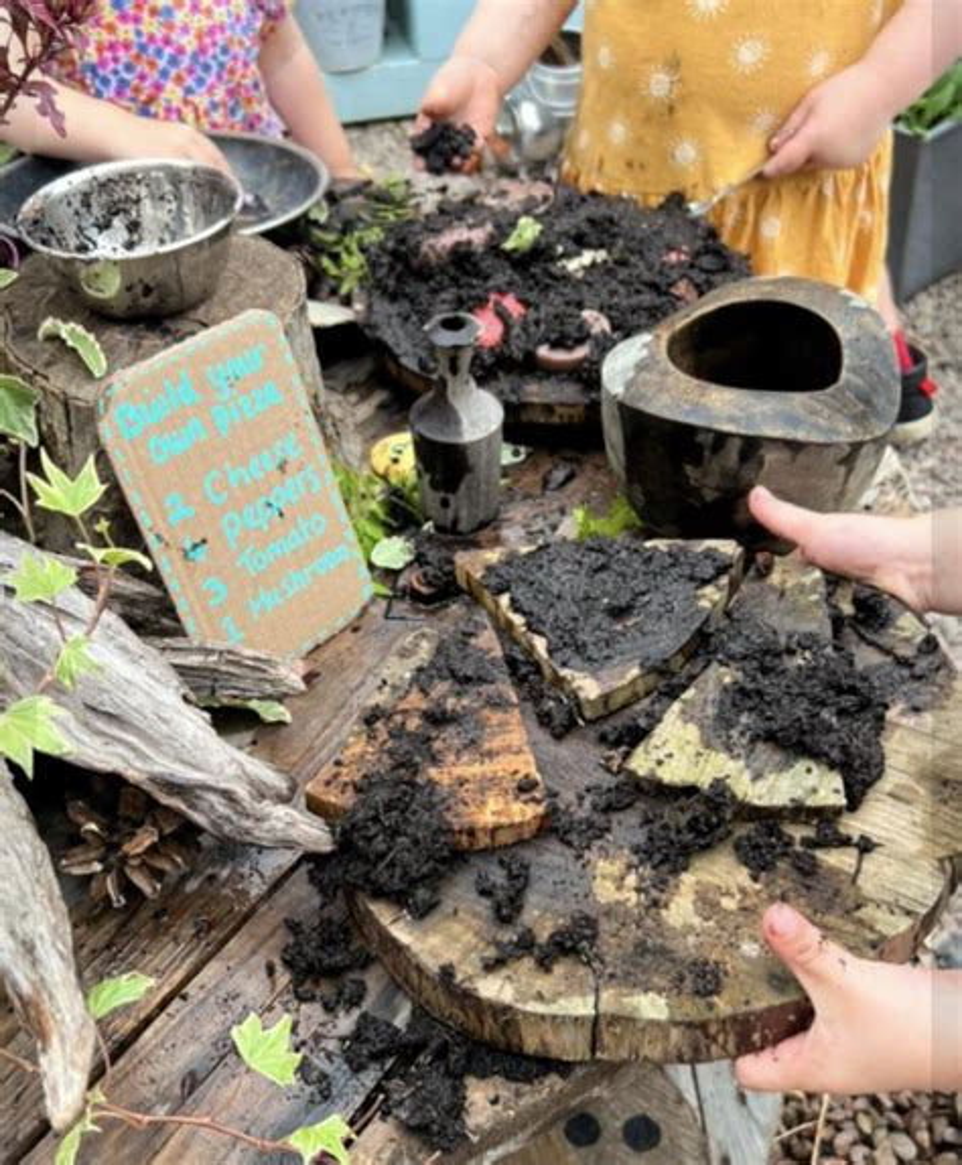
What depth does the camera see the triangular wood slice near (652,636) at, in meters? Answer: 1.178
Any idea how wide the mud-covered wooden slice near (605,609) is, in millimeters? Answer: 115
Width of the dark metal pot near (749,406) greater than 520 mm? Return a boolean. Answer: False
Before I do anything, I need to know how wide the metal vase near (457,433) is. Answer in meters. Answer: 0.063
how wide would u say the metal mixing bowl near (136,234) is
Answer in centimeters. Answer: 14.8
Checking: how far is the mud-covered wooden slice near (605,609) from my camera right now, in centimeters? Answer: 120.1
